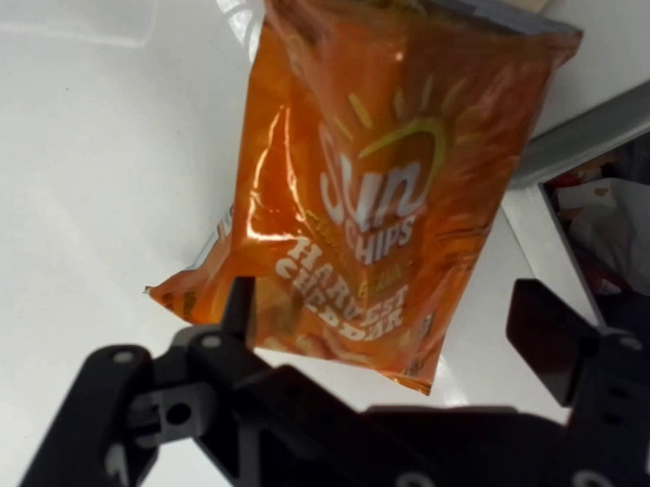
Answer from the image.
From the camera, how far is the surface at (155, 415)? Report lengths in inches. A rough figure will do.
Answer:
I'd estimate 4 inches.
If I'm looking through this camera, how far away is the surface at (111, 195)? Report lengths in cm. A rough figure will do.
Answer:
Approximately 22 centimetres.
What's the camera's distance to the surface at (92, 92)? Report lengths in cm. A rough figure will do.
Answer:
The surface at (92, 92) sits about 21 centimetres away.
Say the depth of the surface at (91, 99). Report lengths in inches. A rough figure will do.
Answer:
Around 8 inches.
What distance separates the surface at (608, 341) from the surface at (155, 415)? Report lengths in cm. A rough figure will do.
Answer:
Around 11 centimetres, point to point.
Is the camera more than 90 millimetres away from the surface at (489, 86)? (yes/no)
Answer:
Yes
